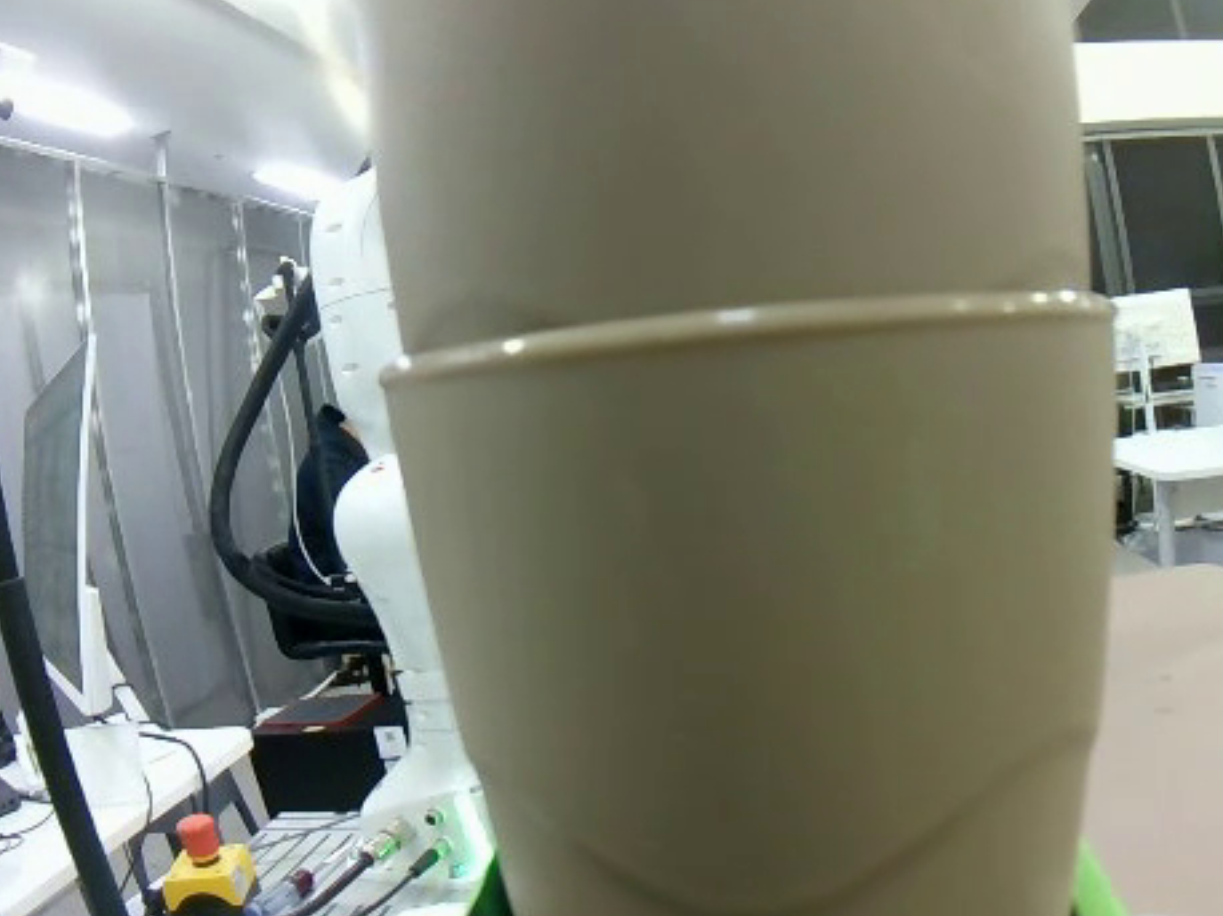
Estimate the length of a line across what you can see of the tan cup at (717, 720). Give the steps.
Actual span ≈ 6.0 cm
Edge pixels: (462, 731), (1097, 704)
Apparent span = √((1097 - 462)² + (731 - 704)²) = 636 px
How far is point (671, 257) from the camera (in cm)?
6.5
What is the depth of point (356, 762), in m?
2.281
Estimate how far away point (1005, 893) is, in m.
0.082
